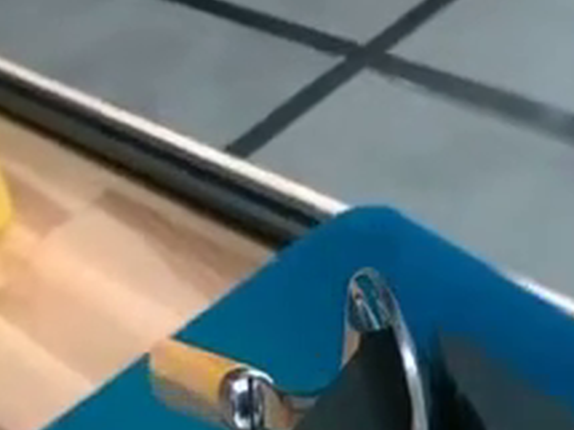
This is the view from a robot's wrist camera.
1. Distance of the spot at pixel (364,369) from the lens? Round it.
4 in.
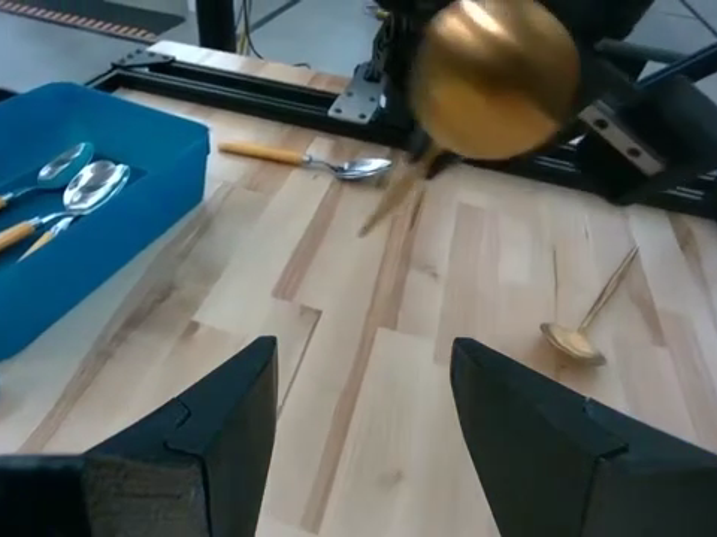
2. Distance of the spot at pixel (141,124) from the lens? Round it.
17 in.
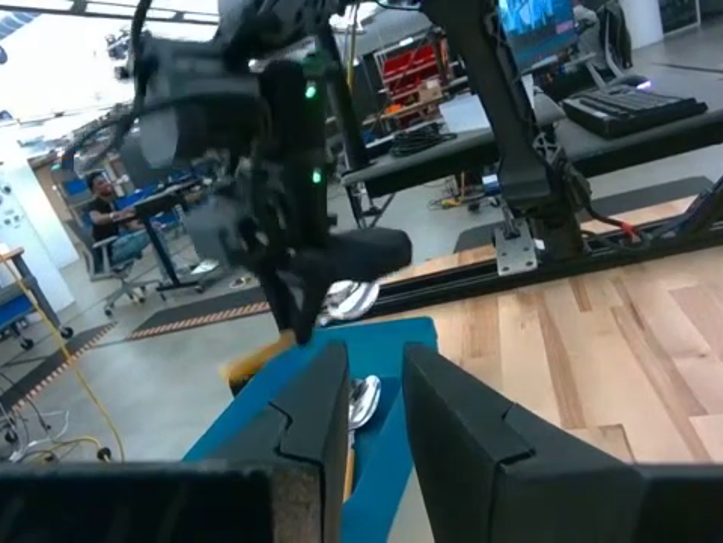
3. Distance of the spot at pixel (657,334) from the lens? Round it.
19 in.
